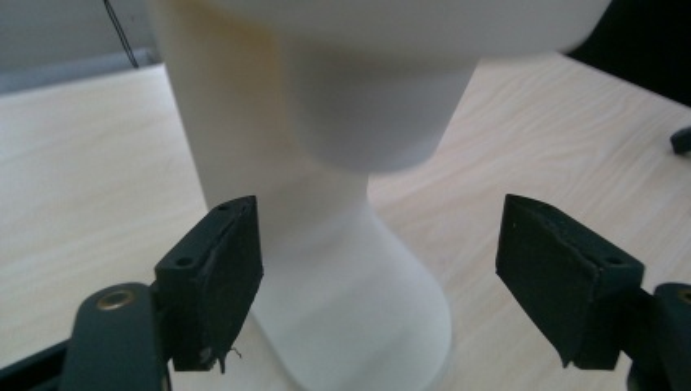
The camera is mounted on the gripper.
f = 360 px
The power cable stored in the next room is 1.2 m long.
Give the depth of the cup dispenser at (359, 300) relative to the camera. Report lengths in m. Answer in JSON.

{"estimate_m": 0.211}

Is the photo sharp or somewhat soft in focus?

Somewhat soft

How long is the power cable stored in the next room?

The power cable stored in the next room is 1.2 m long.

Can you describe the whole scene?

A pale, smooth object with a curved upright body and a rounded base stands on a light tabletop. Two dark gripper fingers reach in from the left and right, with the object between them. A grey area is visible at the upper left and a black area at the upper right.

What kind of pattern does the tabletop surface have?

Wood grain

